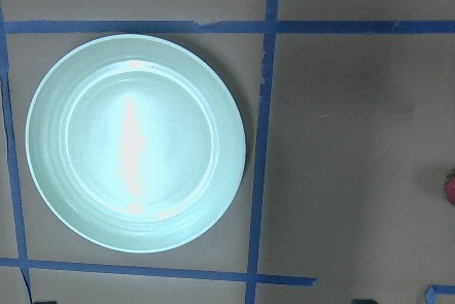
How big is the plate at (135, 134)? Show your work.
Actual size ~ 19.6 cm
Edge pixels: (26, 143), (244, 143)
Size in the image = 244 - 26 = 218 px
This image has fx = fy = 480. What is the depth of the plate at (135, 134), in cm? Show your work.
Distance = focal length * actual size / size in the image = 480 * 19.6 / 218 = 43.2 cm
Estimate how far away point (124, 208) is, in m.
0.460
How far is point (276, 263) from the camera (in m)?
0.470
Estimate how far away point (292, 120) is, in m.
0.422
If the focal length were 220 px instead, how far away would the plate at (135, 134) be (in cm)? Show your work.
Distance = focal length * actual size / size in the image = 220 * 19.6 / 218 = 19.8 cm
